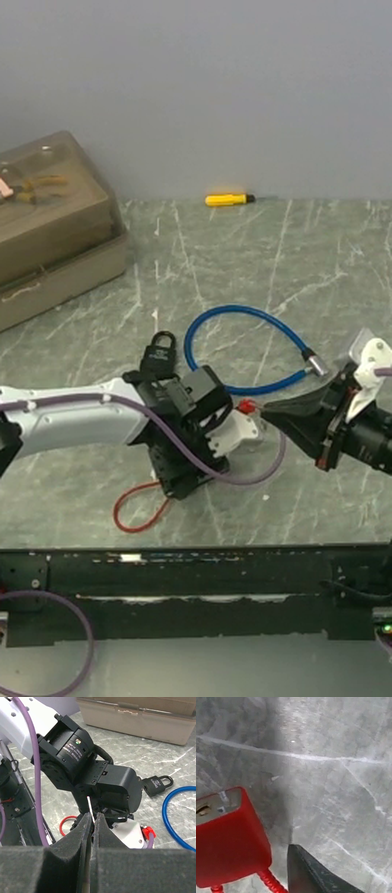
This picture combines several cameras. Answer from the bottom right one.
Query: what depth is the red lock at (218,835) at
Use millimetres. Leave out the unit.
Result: 126
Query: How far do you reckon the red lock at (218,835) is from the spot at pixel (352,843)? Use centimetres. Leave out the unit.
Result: 6.6
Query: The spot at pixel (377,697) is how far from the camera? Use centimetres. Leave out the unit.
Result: 13.1
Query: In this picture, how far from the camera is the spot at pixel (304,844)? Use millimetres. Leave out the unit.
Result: 159
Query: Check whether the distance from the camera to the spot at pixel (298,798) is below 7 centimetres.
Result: no
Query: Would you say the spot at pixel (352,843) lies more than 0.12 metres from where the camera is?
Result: yes
